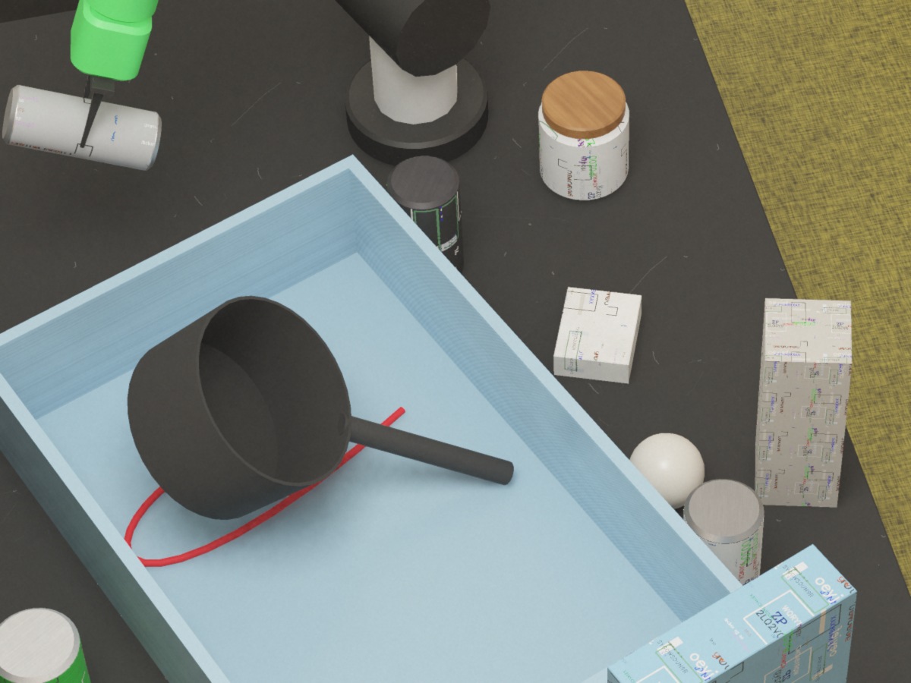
[request] Camera distance of point (91,379)?
[reply] That's 2.66 m.
[request] What is the true 3D distance from the can at (67,124) to the ball at (669,466)?
[reply] It's about 0.61 m.
[request] What depth would a depth sensor at the camera report for the ball at (669,466)?
[reply] 2.52 m from the camera.
[request] I'd like the distance from the camera to point (342,592).
[reply] About 2.52 m from the camera.
